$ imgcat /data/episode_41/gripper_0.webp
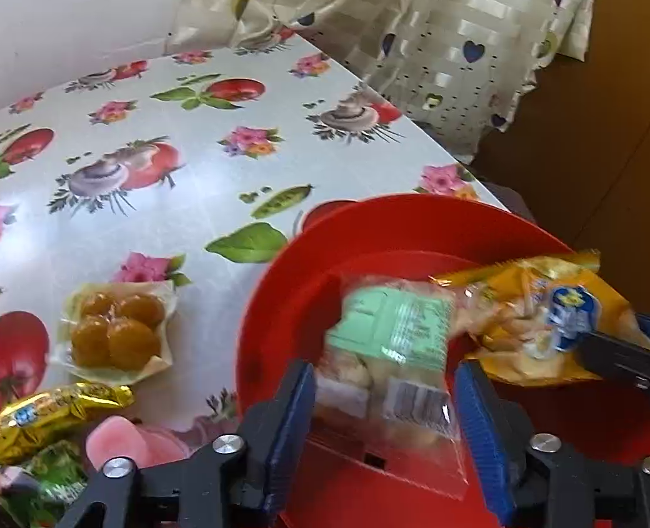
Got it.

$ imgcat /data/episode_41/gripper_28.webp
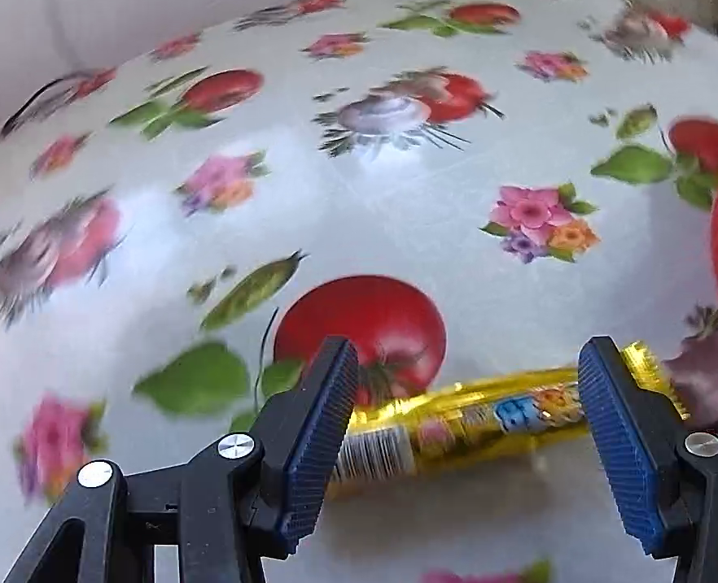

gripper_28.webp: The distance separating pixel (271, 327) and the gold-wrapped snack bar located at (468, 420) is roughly 95 millimeters.
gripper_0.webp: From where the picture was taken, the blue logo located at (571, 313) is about 143 millimeters away.
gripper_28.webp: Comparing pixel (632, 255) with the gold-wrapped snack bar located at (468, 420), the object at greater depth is pixel (632, 255).
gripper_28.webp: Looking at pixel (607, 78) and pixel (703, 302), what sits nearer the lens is pixel (703, 302).
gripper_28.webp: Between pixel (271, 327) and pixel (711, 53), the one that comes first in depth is pixel (271, 327).
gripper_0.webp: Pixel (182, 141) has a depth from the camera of 315 millimeters.
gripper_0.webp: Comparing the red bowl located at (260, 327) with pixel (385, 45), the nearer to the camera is the red bowl located at (260, 327).
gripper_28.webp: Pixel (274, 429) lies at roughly 91 millimeters from the camera.
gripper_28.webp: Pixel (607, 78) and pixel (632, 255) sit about 176 millimeters from each other.
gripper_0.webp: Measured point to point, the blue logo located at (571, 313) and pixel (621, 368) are 34 millimeters apart.
